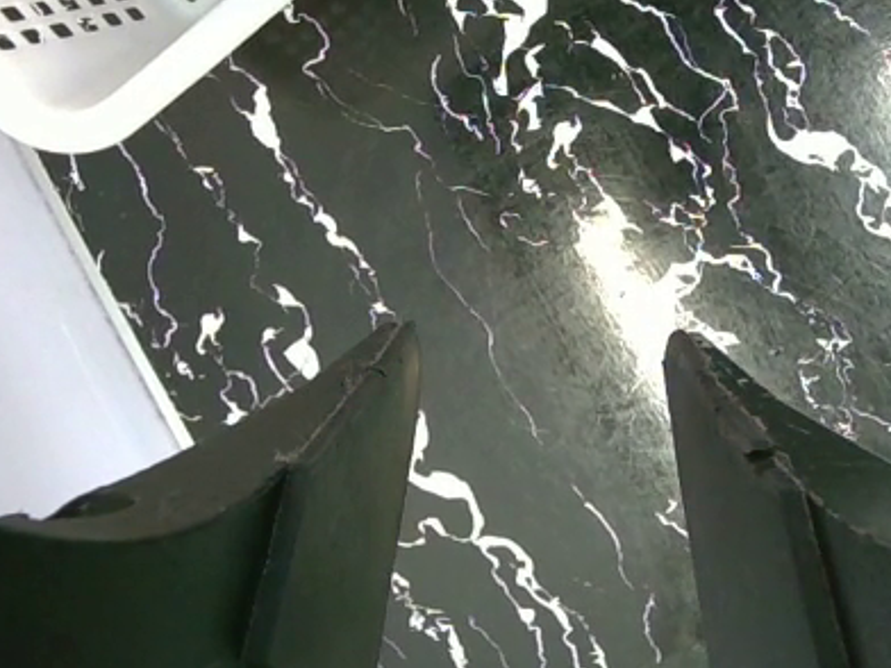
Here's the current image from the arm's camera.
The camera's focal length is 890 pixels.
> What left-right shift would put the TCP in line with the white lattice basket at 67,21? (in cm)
left by 18.5 cm
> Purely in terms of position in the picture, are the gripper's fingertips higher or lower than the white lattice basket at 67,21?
lower
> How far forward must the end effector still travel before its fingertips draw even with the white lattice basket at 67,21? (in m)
0.198 m
